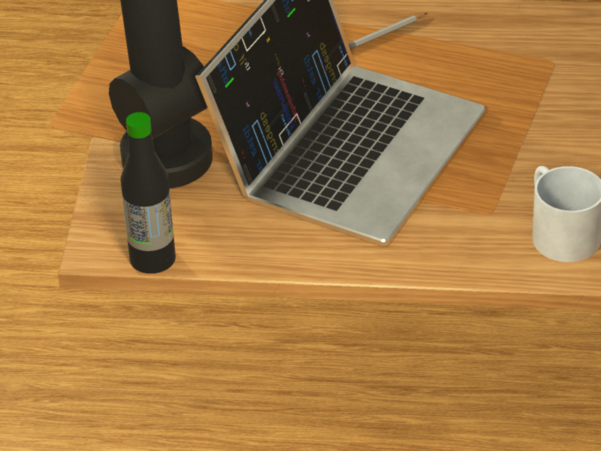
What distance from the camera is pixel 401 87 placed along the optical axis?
308.6cm

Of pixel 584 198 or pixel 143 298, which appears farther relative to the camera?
pixel 143 298

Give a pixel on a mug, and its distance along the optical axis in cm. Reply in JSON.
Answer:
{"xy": [566, 213], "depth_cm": 277.4}

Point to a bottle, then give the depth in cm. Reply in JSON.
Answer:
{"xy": [146, 201], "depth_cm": 275.5}

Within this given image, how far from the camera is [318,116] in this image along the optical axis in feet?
9.987

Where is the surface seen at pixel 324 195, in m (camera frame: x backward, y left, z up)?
(-2.921, -0.031, 0.040)

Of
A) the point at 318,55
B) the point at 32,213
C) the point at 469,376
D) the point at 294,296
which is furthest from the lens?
the point at 32,213

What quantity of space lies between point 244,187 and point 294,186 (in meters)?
0.068

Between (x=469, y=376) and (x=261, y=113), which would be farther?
(x=469, y=376)

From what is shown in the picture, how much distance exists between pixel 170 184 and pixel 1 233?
3.925 ft

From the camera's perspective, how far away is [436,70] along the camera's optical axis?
313.2 centimetres

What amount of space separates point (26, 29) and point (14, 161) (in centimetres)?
41.9

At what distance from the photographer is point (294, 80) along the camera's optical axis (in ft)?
9.849

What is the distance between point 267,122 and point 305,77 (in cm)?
10.7

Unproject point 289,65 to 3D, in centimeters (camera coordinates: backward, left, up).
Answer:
(-299.2, 1.5, 21.8)

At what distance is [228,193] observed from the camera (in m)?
2.950

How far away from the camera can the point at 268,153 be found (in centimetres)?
296.1

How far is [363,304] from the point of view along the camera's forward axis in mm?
3913

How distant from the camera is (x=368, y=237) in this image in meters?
2.861
